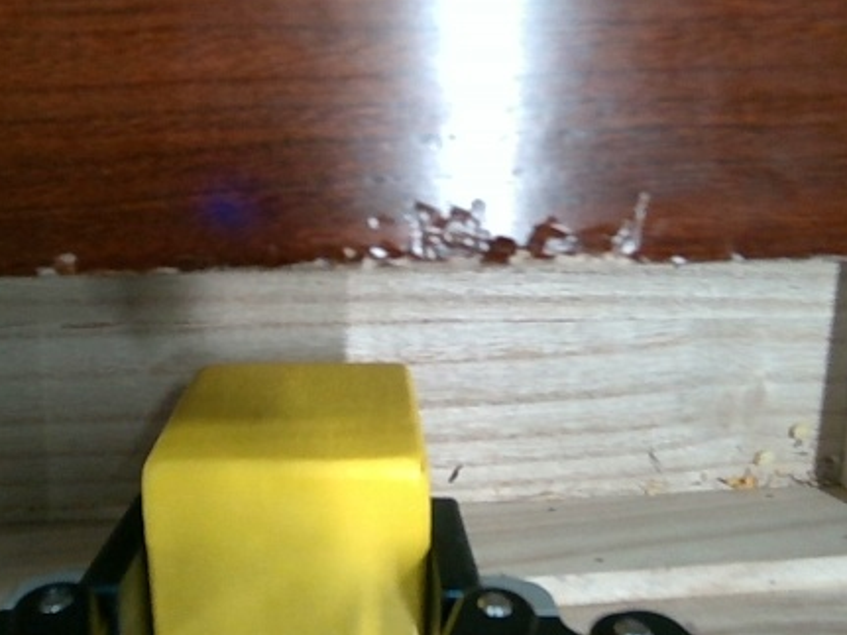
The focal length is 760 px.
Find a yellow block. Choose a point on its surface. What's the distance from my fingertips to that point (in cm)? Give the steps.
Where the fingertips would meet: pixel (300, 539), depth ≈ 16.4 cm
Yellow block: pixel (287, 470), depth ≈ 13.0 cm
Forward = object depth - fingertip depth = 13.0 - 16.4 = -3.4 cm
Right of the fingertips ≈ 0.0 cm
Down from the fingertips ≈ -2.4 cm
Straight-line distance = sqrt(forward^2 + right^2 + down^2) = sqrt((-3.4)^2 + 0.0^2 + (-2.4)^2) = 4.2 cm
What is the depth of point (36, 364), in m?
0.20
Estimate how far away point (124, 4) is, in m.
0.11
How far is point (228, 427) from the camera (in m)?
0.14
